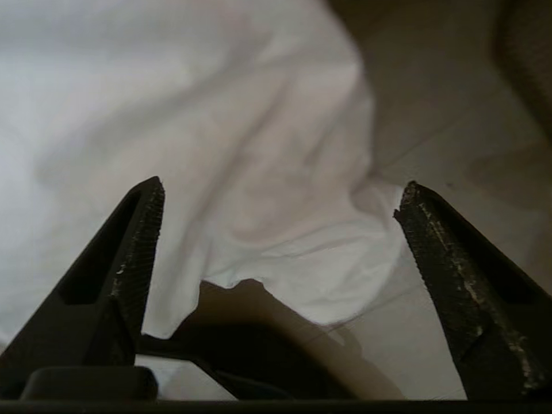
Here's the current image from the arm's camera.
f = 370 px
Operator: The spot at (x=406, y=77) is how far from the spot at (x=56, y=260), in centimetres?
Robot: Around 58.1 cm.
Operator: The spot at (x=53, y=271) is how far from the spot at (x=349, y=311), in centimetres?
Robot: Around 17.4 cm.
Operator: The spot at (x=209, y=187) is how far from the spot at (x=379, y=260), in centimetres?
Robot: Around 10.4 cm.
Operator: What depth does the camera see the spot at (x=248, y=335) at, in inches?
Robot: Around 27.1 in.
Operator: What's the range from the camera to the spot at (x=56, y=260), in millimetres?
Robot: Around 193 mm.
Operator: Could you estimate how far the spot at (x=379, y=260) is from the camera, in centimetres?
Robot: Around 21.2 cm.
